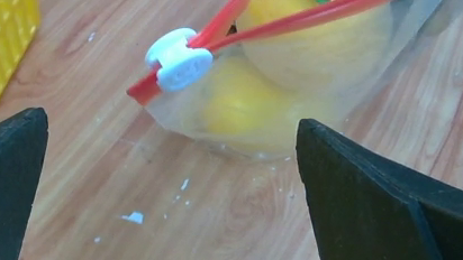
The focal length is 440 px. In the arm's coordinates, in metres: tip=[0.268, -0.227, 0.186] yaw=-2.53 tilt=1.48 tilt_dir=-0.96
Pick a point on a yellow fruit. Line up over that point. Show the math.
Yellow fruit: at (248, 114)
Going straight down, the gripper lands at: (172, 243)
Gap right in the picture ≈ 0.042 m
Gap up in the picture ≈ 0.048 m
Picture right, in the arm's axes = (cos(yaw), sin(yaw)) = (cos(-2.53), sin(-2.53)) = (-0.819, -0.574)
Picture up, in the arm's axes = (-sin(yaw), cos(yaw)) = (0.574, -0.819)
Move = gap right · picture right + gap up · picture up = 0.042 · (-0.819, -0.574) + 0.048 · (0.574, -0.819) = (-0.007, -0.063) m
Goal = tip + move = (0.268, -0.227) + (-0.007, -0.063) = (0.261, -0.290) m
Distance to move = √((-0.007)² + (-0.063)²) = 0.063 m
Lined up to begin with (within 0.02 m)? 0.063 ≥ 0.02, so no
